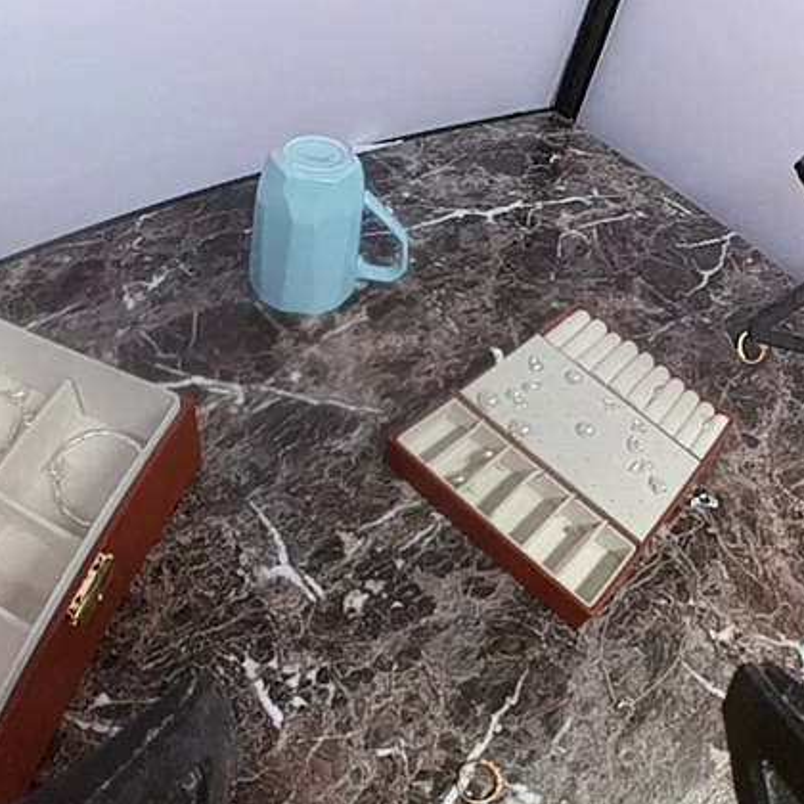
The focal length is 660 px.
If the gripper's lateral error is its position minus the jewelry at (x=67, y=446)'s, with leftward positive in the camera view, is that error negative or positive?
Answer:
Negative.
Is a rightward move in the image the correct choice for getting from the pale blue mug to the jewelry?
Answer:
No.
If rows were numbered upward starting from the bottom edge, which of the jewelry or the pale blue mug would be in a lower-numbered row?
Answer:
The jewelry.
